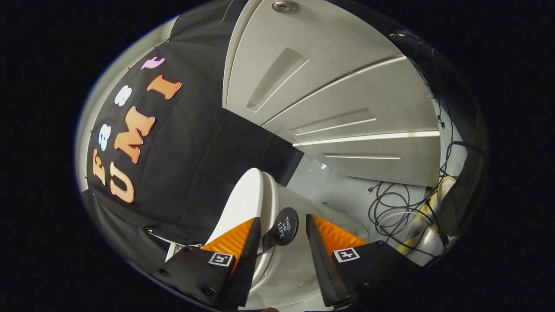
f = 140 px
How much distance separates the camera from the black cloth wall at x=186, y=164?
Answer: 0.704 m.
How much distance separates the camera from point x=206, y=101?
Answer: 0.700 m.
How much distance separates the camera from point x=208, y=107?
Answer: 0.714 m.
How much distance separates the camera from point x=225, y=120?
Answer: 0.775 m.
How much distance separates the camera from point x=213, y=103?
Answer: 0.724 m.
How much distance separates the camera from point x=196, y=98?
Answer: 0.666 m.
